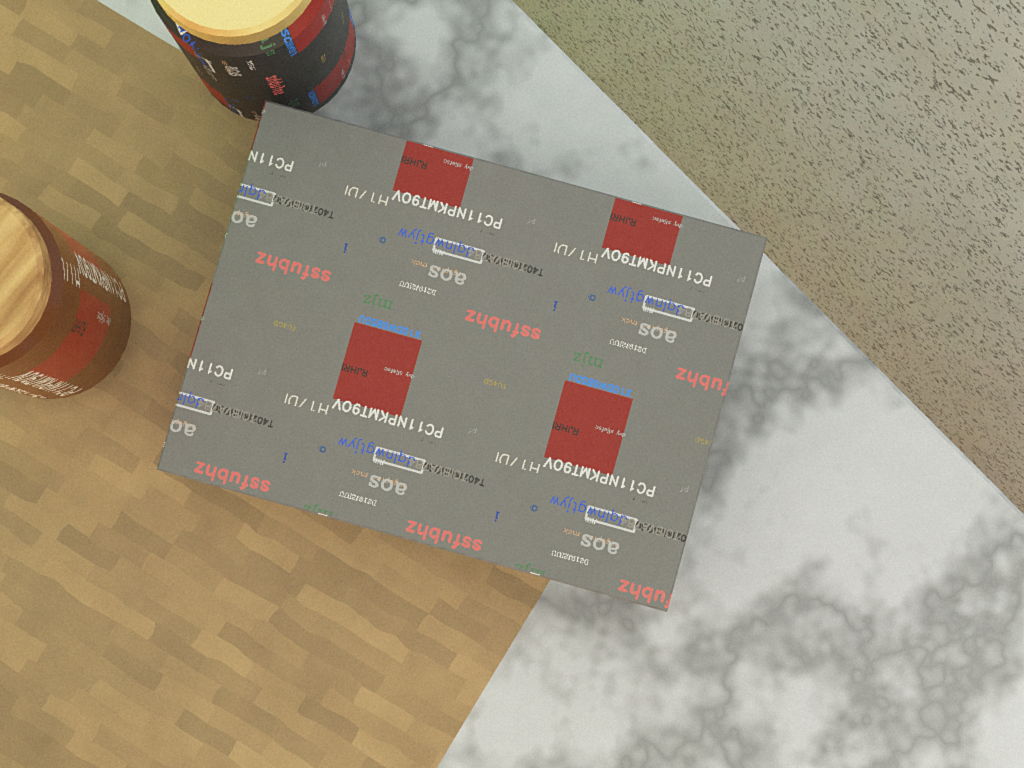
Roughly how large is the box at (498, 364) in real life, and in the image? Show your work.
Real size ≈ 21.3 cm
Edge pixels: (211, 286), (716, 424)
Apparent size = √((716 − 211)² + (424 − 286)²) = 524 px
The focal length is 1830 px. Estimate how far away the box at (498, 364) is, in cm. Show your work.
Depth = focal length × real size ÷ apparent size = 1830 × 21.3 ÷ 524 = 74.4 cm
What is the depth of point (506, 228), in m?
0.746
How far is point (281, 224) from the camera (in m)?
0.746
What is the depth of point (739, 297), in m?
0.743
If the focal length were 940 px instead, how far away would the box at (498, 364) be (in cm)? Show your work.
Depth = focal length × real size ÷ apparent size = 940 × 21.3 ÷ 524 = 38.2 cm
